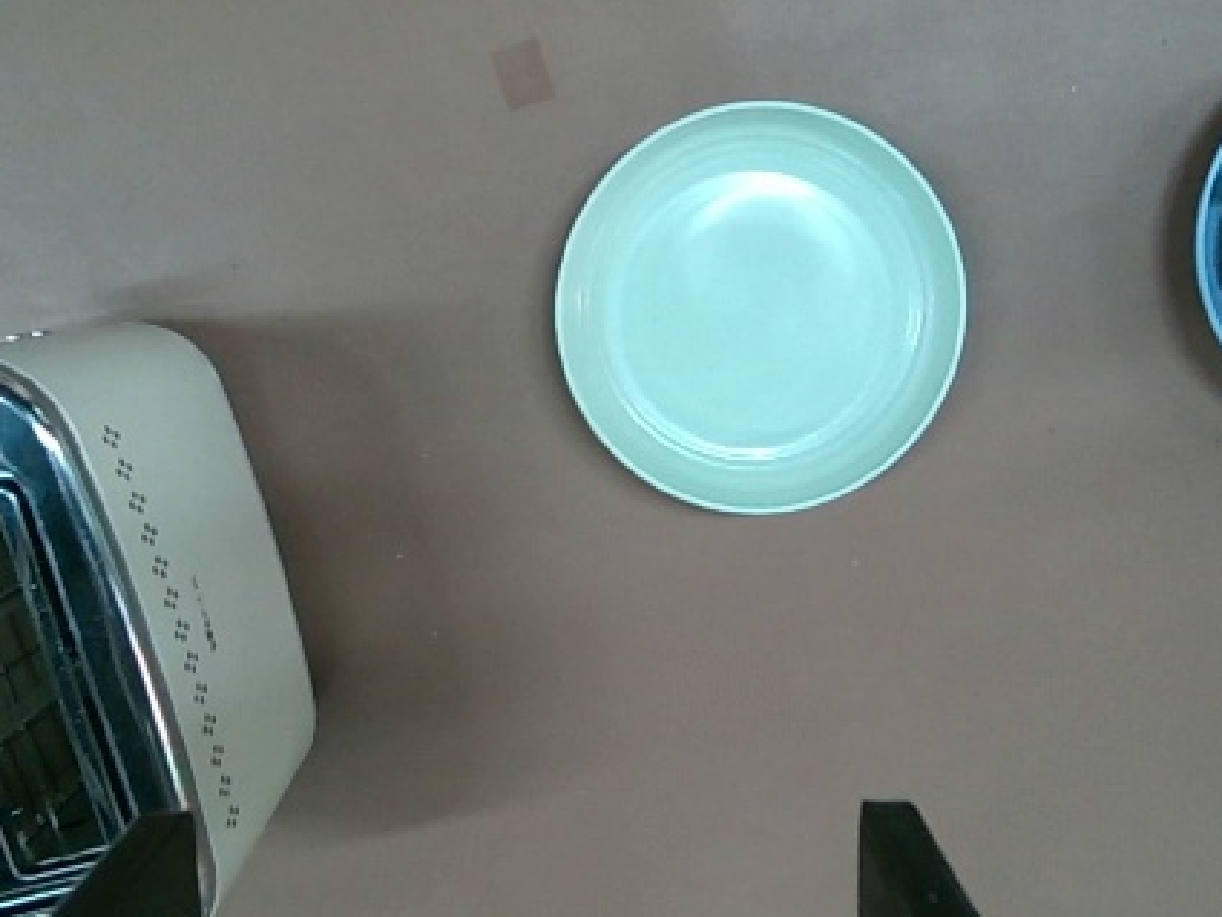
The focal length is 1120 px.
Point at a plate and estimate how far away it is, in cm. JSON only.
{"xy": [760, 303], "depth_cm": 55.4}
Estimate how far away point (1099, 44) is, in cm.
54.5
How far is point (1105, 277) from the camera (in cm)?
56.1
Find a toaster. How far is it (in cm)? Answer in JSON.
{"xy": [44, 495], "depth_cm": 38.5}
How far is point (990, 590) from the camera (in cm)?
58.4
